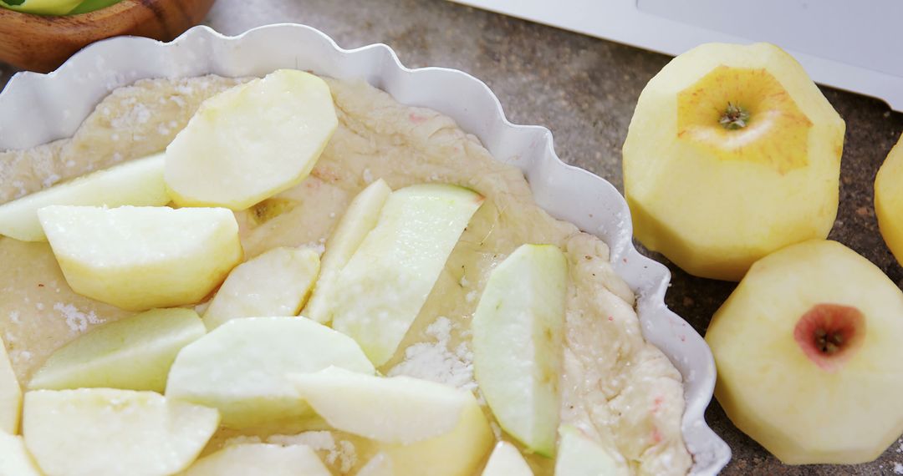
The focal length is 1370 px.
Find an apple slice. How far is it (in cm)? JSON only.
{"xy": [522, 343], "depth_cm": 45.0}
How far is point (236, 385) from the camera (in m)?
0.440
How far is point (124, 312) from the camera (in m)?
0.469
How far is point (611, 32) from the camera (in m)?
0.538
